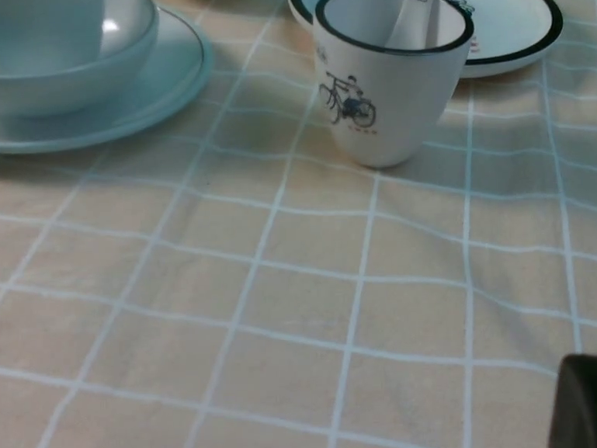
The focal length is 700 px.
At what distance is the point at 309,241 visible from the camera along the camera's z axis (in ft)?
1.088

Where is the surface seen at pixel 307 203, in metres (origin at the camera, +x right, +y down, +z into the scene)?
(0.004, -0.011, 0.353)

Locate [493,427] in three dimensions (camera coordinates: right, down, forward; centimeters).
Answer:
(7.3, 7.6, 25.9)

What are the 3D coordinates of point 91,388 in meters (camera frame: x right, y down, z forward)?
(-0.076, 0.061, 0.267)

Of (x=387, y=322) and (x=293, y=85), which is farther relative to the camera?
(x=293, y=85)

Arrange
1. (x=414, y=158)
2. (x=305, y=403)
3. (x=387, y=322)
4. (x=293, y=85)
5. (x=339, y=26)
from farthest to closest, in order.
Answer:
(x=293, y=85) → (x=414, y=158) → (x=339, y=26) → (x=387, y=322) → (x=305, y=403)

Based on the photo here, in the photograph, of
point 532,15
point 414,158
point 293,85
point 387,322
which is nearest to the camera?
point 387,322

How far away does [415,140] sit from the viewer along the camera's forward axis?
14.18 inches

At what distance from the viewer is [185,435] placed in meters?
0.254

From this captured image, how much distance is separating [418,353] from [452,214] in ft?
0.305

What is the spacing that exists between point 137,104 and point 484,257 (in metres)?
0.194

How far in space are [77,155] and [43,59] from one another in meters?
0.050

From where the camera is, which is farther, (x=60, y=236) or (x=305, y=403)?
(x=60, y=236)

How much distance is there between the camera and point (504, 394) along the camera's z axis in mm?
271

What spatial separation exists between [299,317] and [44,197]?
0.141m

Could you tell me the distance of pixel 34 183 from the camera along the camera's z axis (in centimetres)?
35.5

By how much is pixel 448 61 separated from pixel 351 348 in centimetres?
14.0

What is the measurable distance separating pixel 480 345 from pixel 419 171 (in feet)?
0.390

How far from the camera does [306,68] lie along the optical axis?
17.91 inches

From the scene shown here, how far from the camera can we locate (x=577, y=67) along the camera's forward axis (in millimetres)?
478

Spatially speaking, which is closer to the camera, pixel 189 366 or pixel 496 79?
pixel 189 366

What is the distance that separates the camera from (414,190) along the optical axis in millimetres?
364

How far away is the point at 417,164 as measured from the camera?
0.383m
